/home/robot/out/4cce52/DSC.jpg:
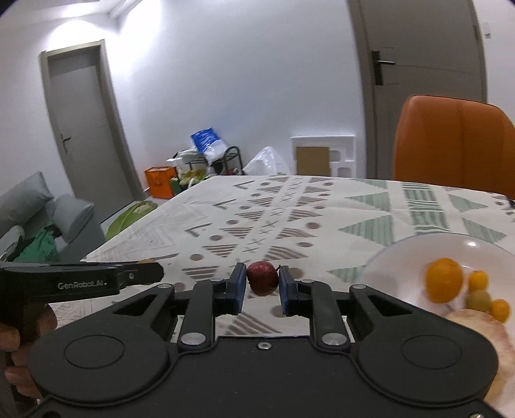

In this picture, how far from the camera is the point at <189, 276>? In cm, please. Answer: 27.2 centimetres
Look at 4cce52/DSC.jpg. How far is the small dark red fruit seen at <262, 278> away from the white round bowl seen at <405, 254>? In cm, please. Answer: 15.5 centimetres
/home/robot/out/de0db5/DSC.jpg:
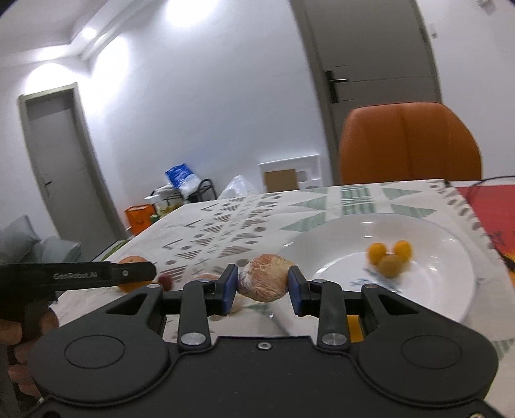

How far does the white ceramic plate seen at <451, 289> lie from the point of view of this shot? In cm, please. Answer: 16.0 centimetres
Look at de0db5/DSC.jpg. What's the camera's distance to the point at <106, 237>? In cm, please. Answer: 245.4 centimetres
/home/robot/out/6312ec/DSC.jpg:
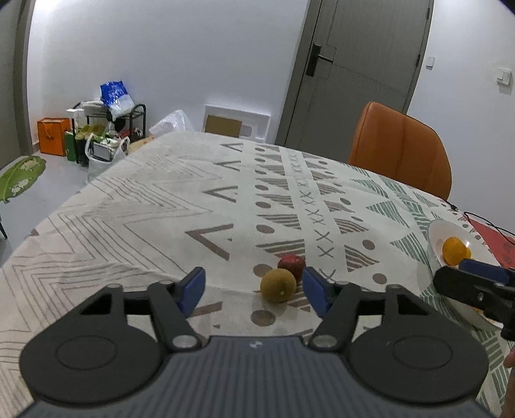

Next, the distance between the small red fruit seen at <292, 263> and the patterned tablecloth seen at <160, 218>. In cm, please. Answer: 13.3 centimetres
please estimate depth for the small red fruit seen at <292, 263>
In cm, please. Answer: 19.5 centimetres
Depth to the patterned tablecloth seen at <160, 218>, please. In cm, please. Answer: 22.4 centimetres
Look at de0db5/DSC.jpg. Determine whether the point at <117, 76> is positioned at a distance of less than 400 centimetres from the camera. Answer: yes
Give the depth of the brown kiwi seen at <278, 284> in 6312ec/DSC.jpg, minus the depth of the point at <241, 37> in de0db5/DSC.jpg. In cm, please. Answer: -125.8 centimetres
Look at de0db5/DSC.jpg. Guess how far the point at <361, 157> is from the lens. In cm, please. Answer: 63.3 centimetres
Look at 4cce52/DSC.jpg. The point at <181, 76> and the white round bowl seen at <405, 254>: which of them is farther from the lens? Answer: the point at <181, 76>
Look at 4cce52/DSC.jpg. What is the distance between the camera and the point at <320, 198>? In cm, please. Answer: 38.2 centimetres
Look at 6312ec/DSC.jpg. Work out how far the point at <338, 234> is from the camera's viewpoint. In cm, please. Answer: 25.5 centimetres
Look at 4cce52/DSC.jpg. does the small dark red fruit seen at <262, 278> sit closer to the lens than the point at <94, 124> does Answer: yes
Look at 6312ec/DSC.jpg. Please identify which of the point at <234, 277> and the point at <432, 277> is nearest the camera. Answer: the point at <234, 277>
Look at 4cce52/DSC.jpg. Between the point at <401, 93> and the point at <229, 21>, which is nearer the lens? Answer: the point at <401, 93>
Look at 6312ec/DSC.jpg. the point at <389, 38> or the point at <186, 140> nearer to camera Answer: the point at <186, 140>
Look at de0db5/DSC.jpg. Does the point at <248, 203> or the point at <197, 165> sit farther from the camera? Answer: the point at <197, 165>
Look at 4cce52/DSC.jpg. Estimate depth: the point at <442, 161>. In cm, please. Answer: 50.7 centimetres
